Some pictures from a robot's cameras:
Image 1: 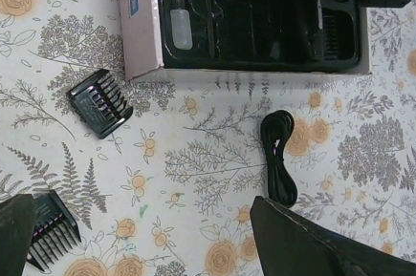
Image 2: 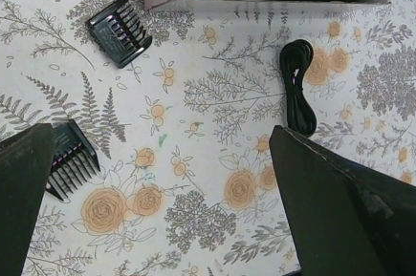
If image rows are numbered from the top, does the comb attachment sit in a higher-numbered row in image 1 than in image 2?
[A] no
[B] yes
B
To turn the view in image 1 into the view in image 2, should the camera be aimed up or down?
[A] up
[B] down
B
